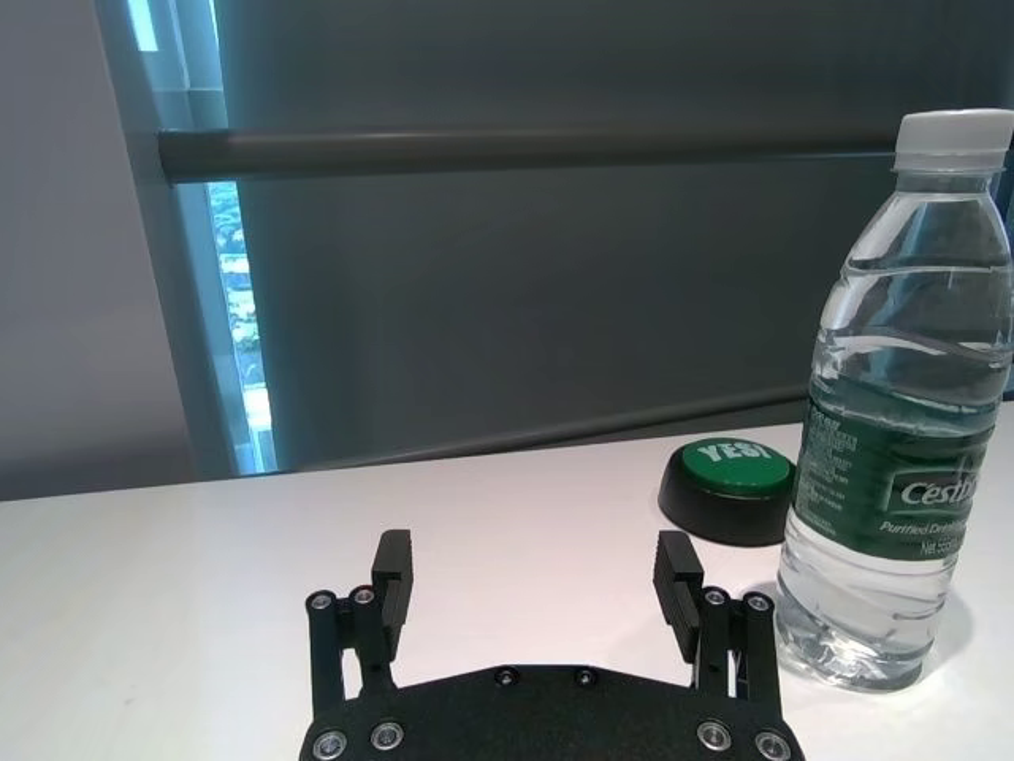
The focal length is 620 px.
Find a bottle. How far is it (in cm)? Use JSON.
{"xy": [913, 340], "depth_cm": 21.2}
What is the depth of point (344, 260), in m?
0.81
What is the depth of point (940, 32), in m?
0.94
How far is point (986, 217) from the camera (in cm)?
20.3
